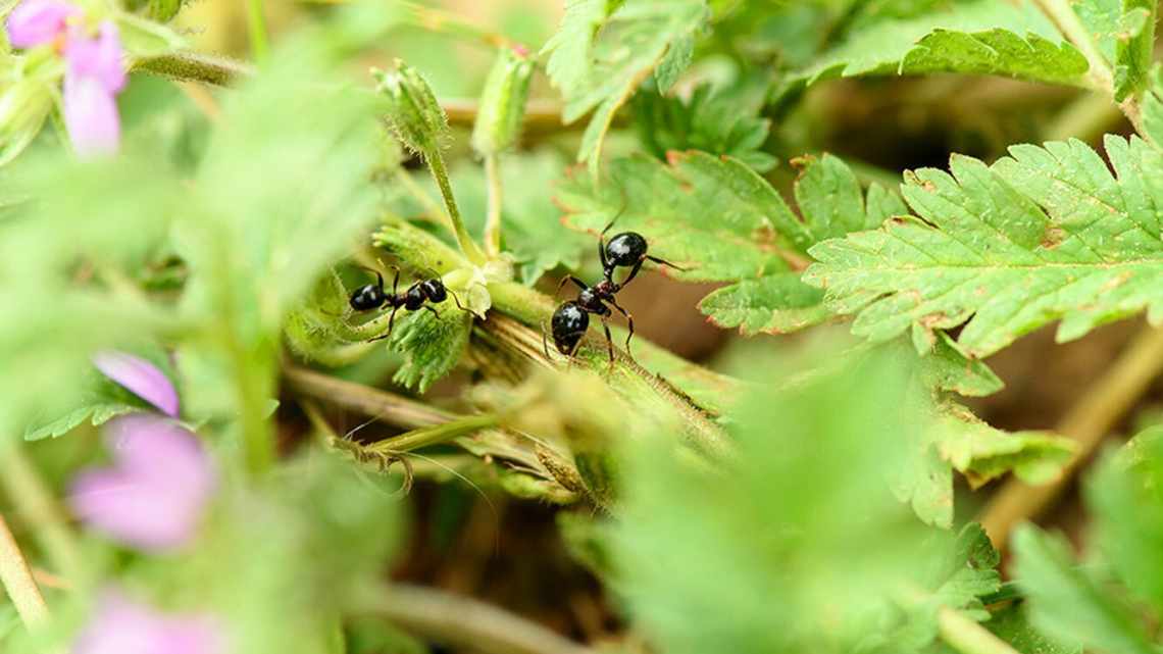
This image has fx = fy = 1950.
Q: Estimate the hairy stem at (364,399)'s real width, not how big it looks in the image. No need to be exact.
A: 2 millimeters
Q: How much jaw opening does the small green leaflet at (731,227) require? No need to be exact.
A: 10 millimeters
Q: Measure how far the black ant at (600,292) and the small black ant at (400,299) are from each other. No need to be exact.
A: 13 millimeters
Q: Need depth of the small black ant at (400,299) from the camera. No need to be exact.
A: 117 millimeters
